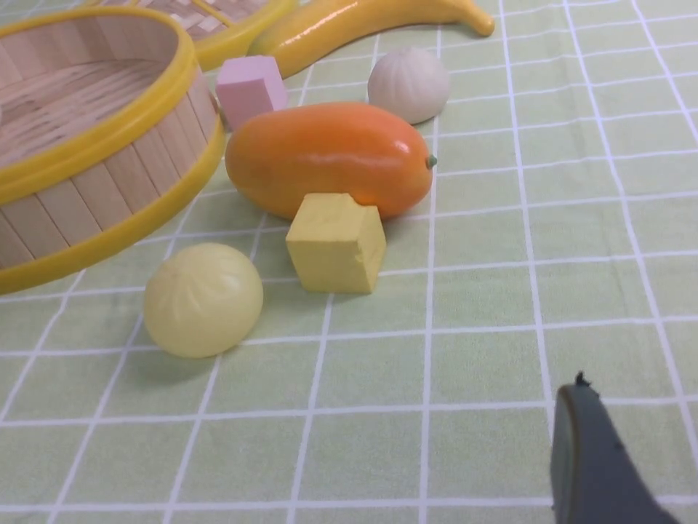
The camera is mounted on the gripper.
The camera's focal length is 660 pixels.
- Give me the depth of the spot at (385, 385). Report lengths in millimeters.
= 272
- Give me the depth of the spot at (616, 76). Report lengths in millimeters.
= 396
- Give me the depth of the spot at (308, 255). Report lengths in millimeters.
= 306
- Give me the depth of the spot at (373, 256). Report lengths in millimeters.
= 315
